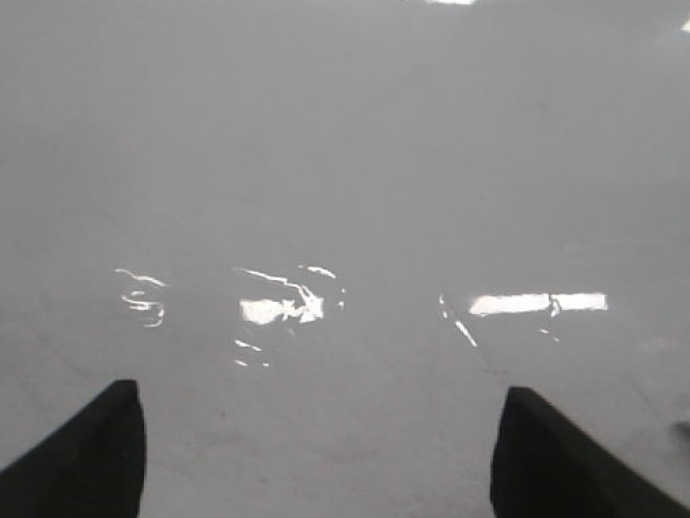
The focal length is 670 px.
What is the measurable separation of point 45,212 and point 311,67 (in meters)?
0.10

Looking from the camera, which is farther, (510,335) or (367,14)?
(510,335)

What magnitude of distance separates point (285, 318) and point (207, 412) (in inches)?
1.61

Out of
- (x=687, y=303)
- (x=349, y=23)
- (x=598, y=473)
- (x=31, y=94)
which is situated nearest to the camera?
(x=598, y=473)

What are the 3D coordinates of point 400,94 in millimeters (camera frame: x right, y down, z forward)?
(20, -61, 246)

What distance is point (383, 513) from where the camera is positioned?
249 mm

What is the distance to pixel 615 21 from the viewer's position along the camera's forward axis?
0.28 meters

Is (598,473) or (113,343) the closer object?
(598,473)

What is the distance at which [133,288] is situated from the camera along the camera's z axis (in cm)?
21.6

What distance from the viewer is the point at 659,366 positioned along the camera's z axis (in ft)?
0.94

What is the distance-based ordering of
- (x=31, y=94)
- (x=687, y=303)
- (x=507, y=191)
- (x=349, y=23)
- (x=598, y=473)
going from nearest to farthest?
(x=598, y=473)
(x=31, y=94)
(x=349, y=23)
(x=507, y=191)
(x=687, y=303)

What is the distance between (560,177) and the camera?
270 millimetres

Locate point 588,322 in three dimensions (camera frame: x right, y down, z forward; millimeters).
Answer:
(98, 26, 275)

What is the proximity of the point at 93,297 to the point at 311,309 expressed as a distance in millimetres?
73

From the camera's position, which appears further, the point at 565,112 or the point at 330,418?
the point at 565,112

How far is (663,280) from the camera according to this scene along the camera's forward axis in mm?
287

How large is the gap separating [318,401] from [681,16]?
0.22 meters

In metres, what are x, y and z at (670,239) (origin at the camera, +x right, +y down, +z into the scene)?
(0.136, -0.008, 0.287)

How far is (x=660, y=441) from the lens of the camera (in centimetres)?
28.8

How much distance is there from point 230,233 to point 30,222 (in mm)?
62

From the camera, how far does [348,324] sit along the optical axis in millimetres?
241

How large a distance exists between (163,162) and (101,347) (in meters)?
0.06

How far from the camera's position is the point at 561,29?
26.8 cm
